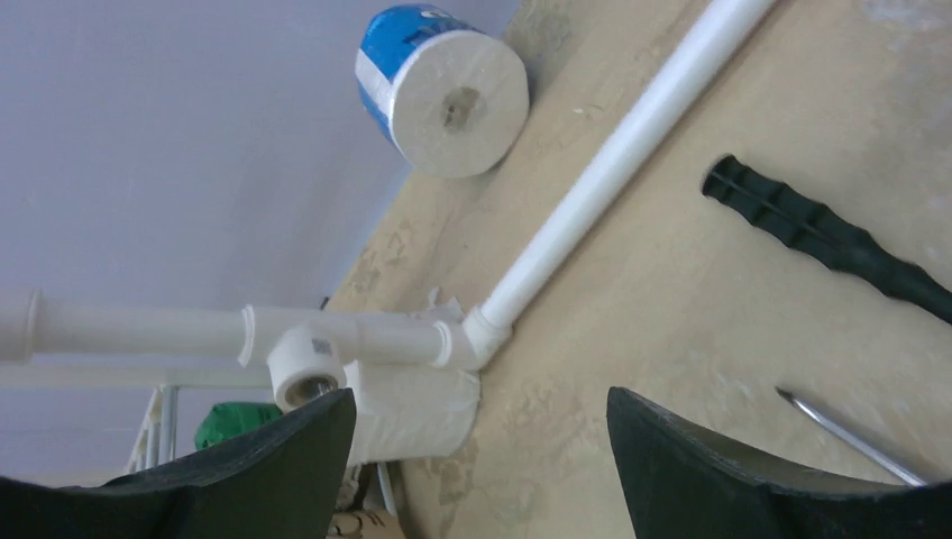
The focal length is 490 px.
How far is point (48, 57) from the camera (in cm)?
34.7
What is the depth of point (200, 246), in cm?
52.7
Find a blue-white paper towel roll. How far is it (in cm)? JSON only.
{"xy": [441, 75], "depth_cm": 33.0}
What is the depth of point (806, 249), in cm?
20.9
